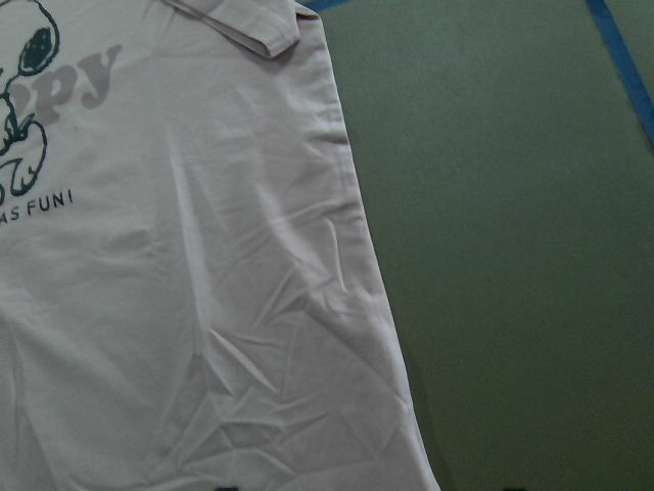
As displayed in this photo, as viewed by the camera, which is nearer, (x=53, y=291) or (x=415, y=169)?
(x=415, y=169)

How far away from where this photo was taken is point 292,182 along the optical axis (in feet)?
0.941

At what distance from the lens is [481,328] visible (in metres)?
0.248

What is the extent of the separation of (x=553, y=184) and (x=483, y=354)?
0.327 feet

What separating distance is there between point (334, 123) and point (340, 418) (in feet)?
0.563

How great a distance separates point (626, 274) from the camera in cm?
24.0

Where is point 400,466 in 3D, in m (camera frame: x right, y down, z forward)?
(0.036, 0.112, 0.238)

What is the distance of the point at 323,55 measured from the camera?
30.4cm

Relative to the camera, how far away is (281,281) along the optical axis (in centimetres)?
27.3

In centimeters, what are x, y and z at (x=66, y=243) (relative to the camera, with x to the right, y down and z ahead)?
(-17.0, 0.0, 30.6)

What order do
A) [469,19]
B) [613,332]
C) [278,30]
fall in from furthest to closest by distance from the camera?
1. [278,30]
2. [469,19]
3. [613,332]

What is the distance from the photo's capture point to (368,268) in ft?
0.872

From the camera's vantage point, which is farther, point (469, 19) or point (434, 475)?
point (469, 19)

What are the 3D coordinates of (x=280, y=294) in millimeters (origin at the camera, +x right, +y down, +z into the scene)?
(-28, 29, 272)

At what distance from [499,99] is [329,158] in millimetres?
104

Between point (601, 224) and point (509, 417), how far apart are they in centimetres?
11.1

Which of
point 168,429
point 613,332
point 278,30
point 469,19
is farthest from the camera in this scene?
point 278,30

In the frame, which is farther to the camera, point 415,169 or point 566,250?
point 415,169

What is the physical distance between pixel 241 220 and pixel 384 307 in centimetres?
10.1

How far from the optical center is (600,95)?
0.865ft

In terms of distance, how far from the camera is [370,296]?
262mm

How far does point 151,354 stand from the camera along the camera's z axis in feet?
0.914

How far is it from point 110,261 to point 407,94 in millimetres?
211
